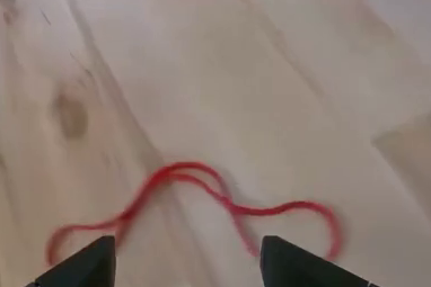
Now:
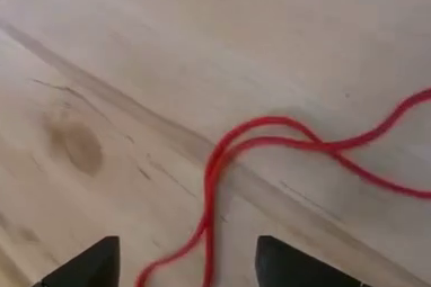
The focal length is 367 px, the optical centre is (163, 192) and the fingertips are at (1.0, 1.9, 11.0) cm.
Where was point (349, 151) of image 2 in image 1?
[243, 216]
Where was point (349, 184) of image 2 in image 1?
[231, 238]
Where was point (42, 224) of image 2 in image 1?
[15, 158]
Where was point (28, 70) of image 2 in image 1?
[69, 42]
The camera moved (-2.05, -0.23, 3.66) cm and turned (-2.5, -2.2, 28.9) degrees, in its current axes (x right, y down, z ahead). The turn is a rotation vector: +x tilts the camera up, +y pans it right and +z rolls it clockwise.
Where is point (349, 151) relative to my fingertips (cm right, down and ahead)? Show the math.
Match in image 1: (243, 216)
Lens distortion: small
Corrected for the turn = (243, 216) rotated by (2.5, 2.2, -28.9) degrees = (255, 155)
Parallax in x = 255 - 349 = -94 px
Pixels from centre = 255 - 163 = 92 px
Depth = (focal length * move right - pixels from centre * move ahead) / parallax = (367 * (-2.05) - 92 * 3.66) / (-94) = (-752.35 - 336.72) / (-94) = -1089.07 / (-94) = 11.6 cm
Right of the camera = (x - centre x) * depth / focal length = (349 - 163) * 11.6 / 367 = 5.9 cm
Down from the camera = (y - centre y) * depth / focal length = (151 - 192) * 11.6 / 367 = -1.3 cm
Offset = (right, down, depth) - fingertips = (5.9, -1.3, 11.6) - (1.0, 1.9, 11.0) = (4.9, -3.2, 0.6) cm
Would closing now pinch that exact spot? no
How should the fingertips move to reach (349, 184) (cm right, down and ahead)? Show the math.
Match in image 1: (231, 238)
Lens distortion: small
Corrected for the turn = (231, 238) rotated by (2.5, 2.2, -28.9) degrees = (255, 181)
Parallax in x = 255 - 349 = -94 px
Pixels from centre = 255 - 163 = 92 px
Depth = (focal length * move right - pixels from centre * move ahead) / parallax = (367 * (-2.05) - 92 * 3.66) / (-94) = (-752.35 - 336.72) / (-94) = -1089.07 / (-94) = 11.6 cm
Right of the camera = (x - centre x) * depth / focal length = (349 - 163) * 11.6 / 367 = 5.9 cm
Down from the camera = (y - centre y) * depth / focal length = (184 - 192) * 11.6 / 367 = -0.3 cm
Offset = (right, down, depth) - fingertips = (5.9, -0.3, 11.6) - (1.0, 1.9, 11.0) = (4.9, -2.2, 0.6) cm
Would closing now pinch that exact spot? no
